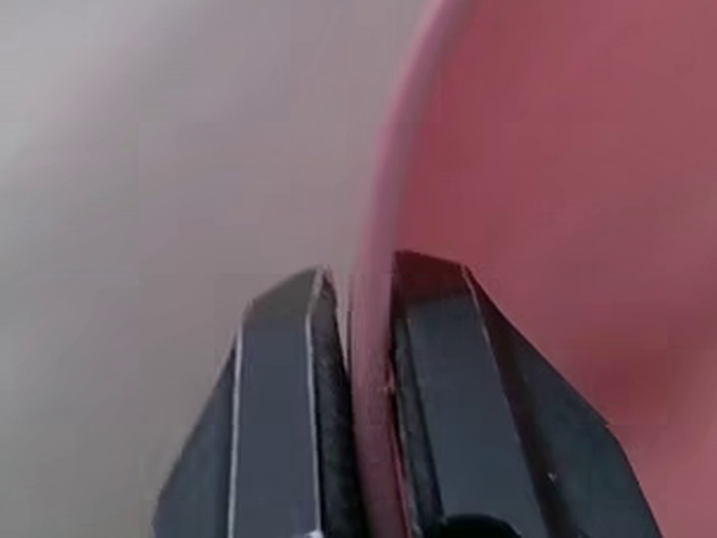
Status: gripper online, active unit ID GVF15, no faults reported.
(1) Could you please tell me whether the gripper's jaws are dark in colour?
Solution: Yes, they are dark.
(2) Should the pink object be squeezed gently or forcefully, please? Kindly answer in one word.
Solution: Gently
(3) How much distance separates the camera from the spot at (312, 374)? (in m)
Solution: 0.074 metres
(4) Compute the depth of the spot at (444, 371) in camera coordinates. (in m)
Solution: 0.073 metres
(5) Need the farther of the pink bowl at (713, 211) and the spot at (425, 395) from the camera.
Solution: The pink bowl at (713, 211)
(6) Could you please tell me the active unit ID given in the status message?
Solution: The active unit ID is GVF15.
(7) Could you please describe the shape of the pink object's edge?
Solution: The edge is a smooth curve.
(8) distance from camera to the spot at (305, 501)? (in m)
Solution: 0.065 metres
